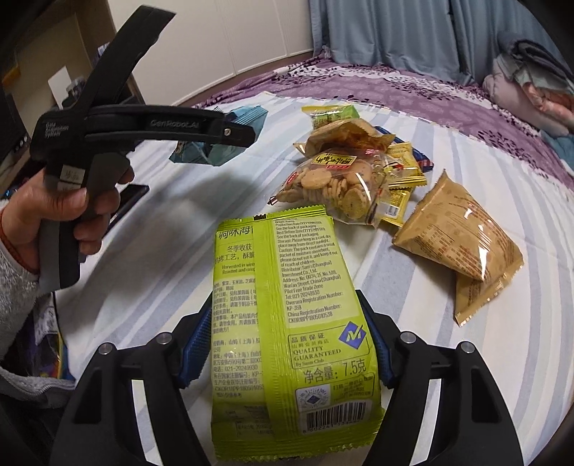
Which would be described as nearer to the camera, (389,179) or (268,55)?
(389,179)

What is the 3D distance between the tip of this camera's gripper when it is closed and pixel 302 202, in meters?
0.097

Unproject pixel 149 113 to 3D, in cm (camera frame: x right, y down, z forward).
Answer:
(-7.7, -7.0, 9.3)

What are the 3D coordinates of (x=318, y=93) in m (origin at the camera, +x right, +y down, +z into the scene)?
(0.119, -0.525, 0.681)

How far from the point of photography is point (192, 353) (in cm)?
7.2

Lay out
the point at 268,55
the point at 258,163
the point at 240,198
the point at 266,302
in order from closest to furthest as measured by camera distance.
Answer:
the point at 266,302
the point at 240,198
the point at 258,163
the point at 268,55

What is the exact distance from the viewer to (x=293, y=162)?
258mm

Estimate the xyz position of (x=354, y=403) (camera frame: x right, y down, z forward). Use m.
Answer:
(0.026, 0.064, 0.064)

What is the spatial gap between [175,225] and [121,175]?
0.099 meters

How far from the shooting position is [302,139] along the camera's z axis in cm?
30.1

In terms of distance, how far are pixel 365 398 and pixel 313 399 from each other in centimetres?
2.0

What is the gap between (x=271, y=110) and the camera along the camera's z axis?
429 millimetres

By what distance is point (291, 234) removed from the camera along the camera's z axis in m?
0.119

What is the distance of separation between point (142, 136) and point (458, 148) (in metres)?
0.397

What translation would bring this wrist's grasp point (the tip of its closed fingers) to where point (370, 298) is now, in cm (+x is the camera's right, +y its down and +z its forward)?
(5.6, 0.5, 0.8)

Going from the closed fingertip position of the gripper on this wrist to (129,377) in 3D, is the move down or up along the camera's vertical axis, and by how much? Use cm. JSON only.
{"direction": "down", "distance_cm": 1.9}

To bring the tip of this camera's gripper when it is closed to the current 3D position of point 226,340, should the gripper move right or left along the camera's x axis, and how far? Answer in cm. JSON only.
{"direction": "left", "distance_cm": 2.6}

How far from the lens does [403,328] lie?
118 mm

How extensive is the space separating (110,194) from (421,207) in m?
0.240

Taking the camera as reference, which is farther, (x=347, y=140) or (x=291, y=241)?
(x=347, y=140)

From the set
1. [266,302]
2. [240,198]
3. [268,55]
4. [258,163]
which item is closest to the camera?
[266,302]

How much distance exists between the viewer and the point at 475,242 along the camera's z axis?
10.4 centimetres

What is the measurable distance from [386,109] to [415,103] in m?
0.185

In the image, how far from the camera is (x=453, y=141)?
0.272m

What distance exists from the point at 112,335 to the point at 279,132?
1.172 ft

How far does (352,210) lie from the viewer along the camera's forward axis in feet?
0.507

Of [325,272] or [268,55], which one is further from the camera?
[268,55]
